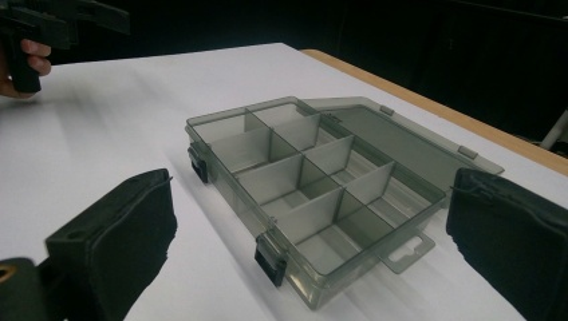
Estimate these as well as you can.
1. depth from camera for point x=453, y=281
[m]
About 0.209 meters.
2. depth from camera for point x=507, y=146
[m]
About 0.396 meters.
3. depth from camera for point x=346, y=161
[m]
About 0.295 meters.
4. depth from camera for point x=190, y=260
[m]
About 0.203 meters.
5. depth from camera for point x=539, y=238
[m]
About 0.060 meters.
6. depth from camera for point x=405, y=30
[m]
About 1.355 meters.
